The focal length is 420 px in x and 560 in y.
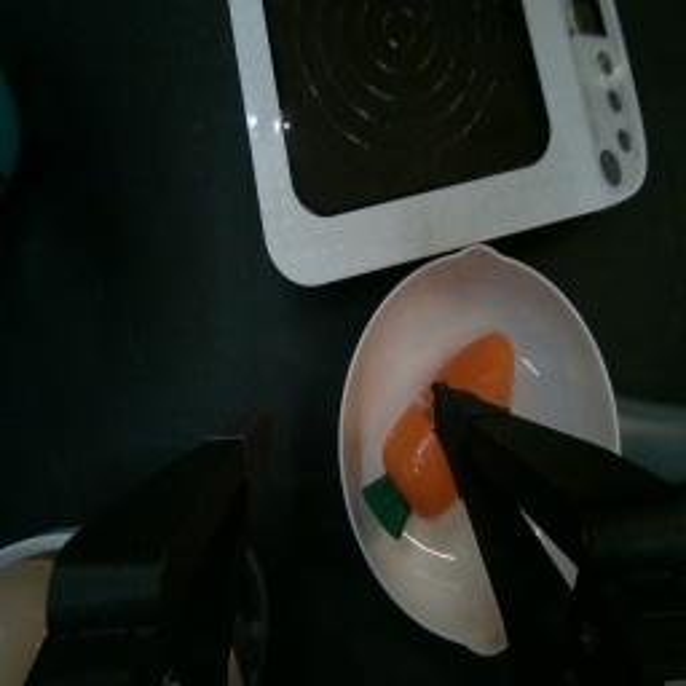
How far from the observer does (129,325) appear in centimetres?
19.4

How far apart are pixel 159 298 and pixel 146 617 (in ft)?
0.483

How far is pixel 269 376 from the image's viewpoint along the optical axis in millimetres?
196

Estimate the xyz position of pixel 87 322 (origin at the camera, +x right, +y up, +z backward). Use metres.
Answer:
(-0.119, 0.008, -0.193)

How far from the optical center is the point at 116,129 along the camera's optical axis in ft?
0.665

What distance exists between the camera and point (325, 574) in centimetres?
19.0

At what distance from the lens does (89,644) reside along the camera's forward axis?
0.224 feet

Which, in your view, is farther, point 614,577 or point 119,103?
point 119,103

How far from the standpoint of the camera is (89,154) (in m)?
0.201

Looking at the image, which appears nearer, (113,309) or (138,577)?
(138,577)

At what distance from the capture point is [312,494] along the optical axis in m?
0.192

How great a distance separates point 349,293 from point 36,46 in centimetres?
17.9

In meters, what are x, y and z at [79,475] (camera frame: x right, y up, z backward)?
(-0.119, -0.044, -0.186)

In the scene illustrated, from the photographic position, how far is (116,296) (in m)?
0.195

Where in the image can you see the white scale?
[430, 121]

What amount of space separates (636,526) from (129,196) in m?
0.214

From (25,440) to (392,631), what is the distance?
0.178 m

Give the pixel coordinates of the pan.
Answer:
(534,322)

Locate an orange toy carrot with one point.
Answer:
(430, 451)
